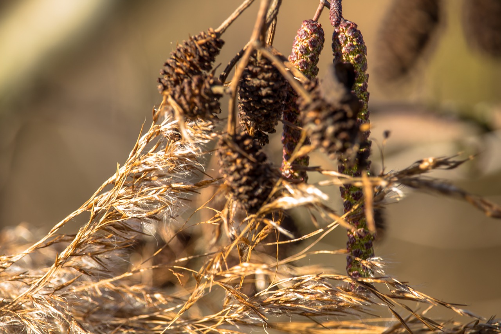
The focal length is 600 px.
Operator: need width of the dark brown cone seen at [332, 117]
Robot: 11 mm.
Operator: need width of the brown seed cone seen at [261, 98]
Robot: 10 mm.
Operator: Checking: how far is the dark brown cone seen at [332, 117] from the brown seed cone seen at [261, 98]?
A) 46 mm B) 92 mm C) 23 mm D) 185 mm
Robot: C
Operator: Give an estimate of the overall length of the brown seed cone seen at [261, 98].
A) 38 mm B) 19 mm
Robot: B
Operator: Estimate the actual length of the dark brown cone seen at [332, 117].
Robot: 17 mm.
